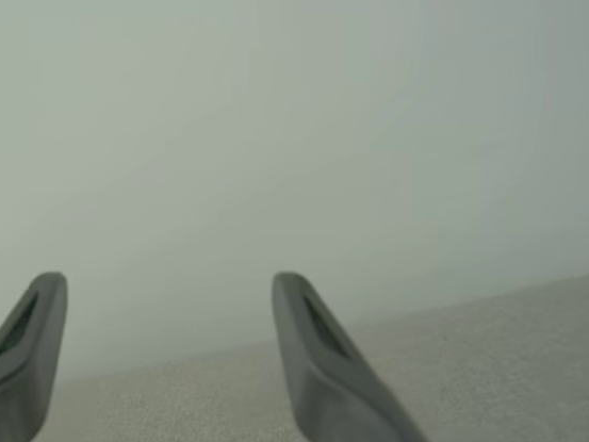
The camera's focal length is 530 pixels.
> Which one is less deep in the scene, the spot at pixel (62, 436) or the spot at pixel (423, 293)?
spot at pixel (62, 436)
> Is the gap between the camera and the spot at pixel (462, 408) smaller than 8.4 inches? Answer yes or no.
No
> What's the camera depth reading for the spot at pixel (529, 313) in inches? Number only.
17.1
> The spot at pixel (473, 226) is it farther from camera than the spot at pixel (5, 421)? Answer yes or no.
Yes
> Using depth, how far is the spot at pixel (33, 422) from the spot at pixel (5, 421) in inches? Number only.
0.3
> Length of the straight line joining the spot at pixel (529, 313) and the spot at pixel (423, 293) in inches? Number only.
8.7
